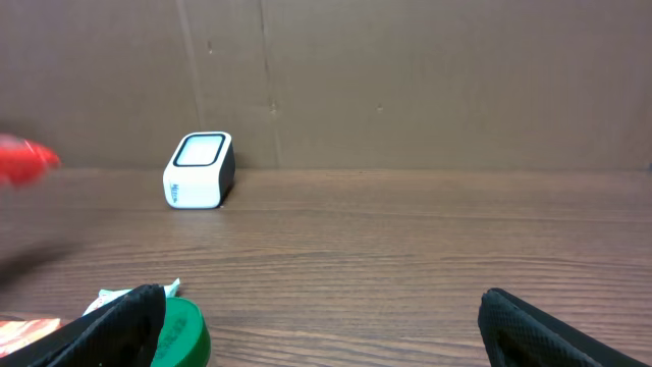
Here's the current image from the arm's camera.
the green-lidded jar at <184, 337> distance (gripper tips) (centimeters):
15.5
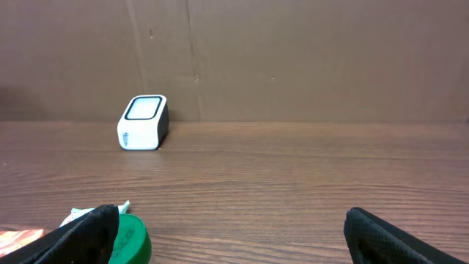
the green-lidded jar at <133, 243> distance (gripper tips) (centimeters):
15.4
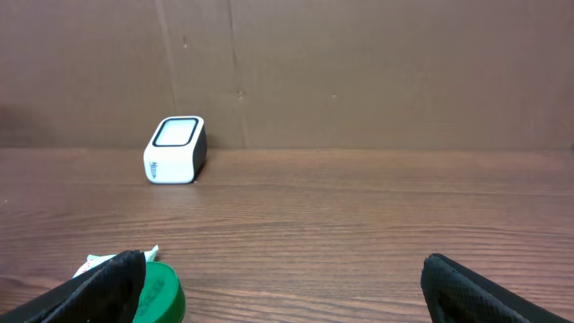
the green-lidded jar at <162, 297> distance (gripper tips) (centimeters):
15.4
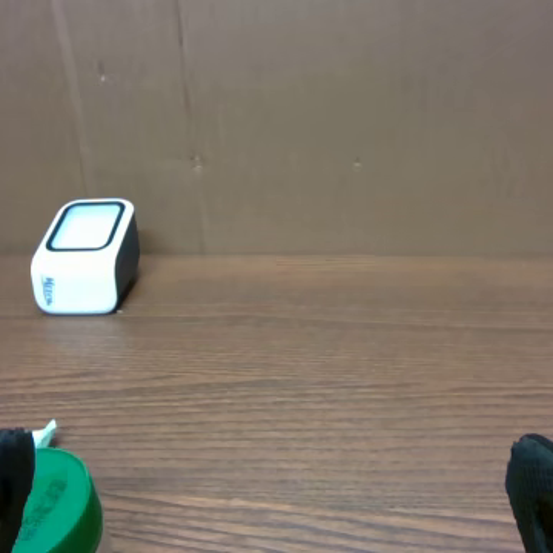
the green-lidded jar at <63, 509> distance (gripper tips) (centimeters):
15.4
